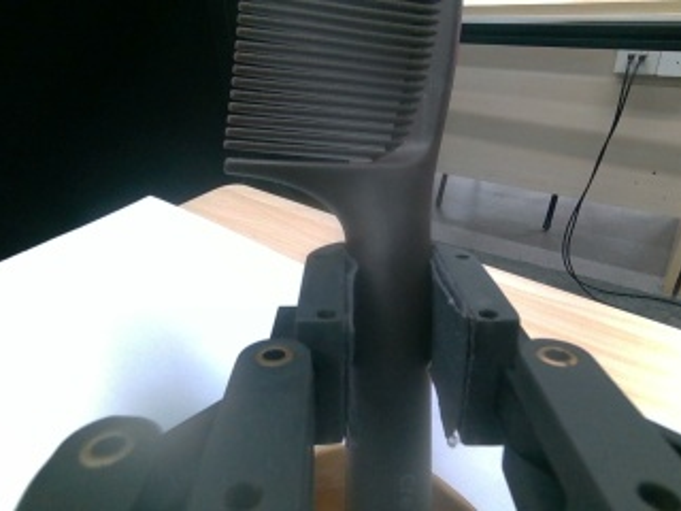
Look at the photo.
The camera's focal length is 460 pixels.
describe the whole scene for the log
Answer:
A dark two-jaw gripper is holding a dark comb upright by its handle, with the teeth pointing left. Below it are a white surface and a light wood tabletop. The background has a black area on the left, and a pale panel with a power outlet and hanging black cables on the right.
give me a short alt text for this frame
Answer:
Wrist-camera view of a robot gripper grasping a dark comb by the handle above a table.
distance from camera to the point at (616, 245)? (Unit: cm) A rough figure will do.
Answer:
147
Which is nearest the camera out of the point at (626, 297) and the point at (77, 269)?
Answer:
point at (77, 269)
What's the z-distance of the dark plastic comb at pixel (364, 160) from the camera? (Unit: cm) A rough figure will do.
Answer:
8
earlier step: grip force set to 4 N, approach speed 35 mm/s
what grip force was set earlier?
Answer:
The grip force was set to 4 N.
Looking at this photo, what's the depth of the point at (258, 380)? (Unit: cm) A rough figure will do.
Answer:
6
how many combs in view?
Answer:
There is one comb in view.
